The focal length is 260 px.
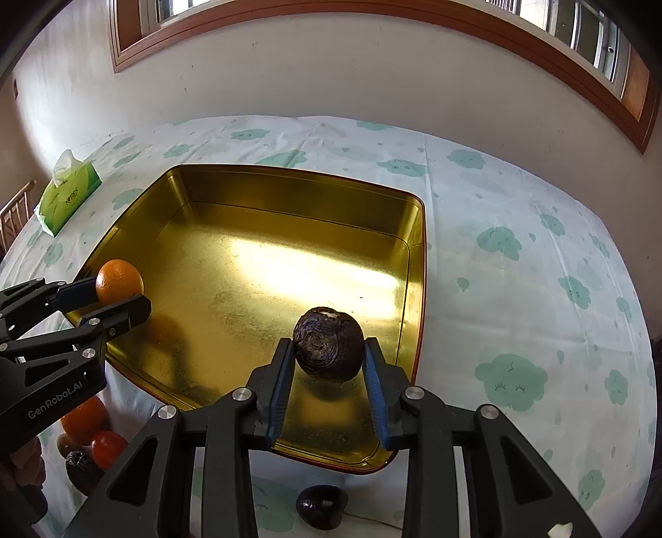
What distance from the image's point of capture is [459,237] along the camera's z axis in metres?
0.220

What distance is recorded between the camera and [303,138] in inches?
12.88

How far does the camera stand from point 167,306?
169 mm

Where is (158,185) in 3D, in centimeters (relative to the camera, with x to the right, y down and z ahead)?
(-16.5, -9.1, 19.1)

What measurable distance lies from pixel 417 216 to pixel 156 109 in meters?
0.845

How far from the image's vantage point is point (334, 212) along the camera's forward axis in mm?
209

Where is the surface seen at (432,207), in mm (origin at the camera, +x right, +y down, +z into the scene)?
(107, -76, 245)

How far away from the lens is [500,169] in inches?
12.38

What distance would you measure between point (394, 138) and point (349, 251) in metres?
0.249

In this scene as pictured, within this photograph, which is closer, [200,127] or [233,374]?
[233,374]

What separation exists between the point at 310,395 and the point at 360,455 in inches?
1.86

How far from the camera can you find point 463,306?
0.177m

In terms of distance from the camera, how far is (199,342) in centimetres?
15.5

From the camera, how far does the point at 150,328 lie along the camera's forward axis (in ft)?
0.516

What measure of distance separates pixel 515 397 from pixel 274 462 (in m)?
0.167

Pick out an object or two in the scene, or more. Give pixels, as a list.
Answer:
- small red tomato-like fruit (109,448)
- dark glossy fruit (321,506)

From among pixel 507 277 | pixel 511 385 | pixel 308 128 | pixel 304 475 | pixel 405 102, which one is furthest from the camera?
pixel 405 102

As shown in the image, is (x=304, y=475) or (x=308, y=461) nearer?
(x=308, y=461)
